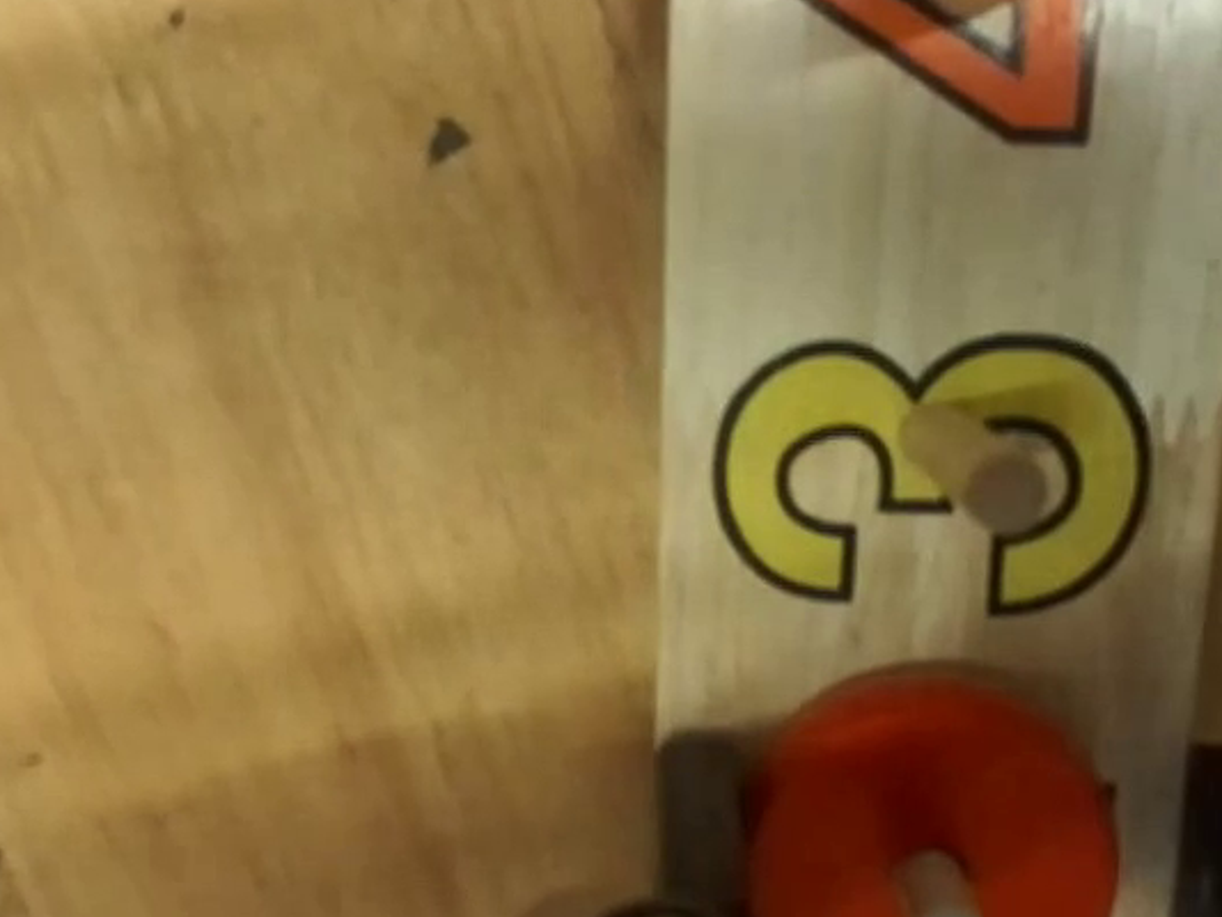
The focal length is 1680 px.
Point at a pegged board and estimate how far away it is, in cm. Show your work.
Position in the image: (954, 198)
Endpoints: (663, 487), (1214, 497)
Size in pixels = √((1214 - 663)² + (497 - 487)²) = 551 px
True size ≈ 5.5 cm
Depth = focal length × true size / size in pixels = 1680 × 5.5 / 551 = 16.8 cm
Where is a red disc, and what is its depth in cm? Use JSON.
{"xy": [922, 764], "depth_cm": 16.0}
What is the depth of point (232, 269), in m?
0.167
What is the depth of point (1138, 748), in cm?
17.5
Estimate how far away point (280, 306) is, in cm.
16.8
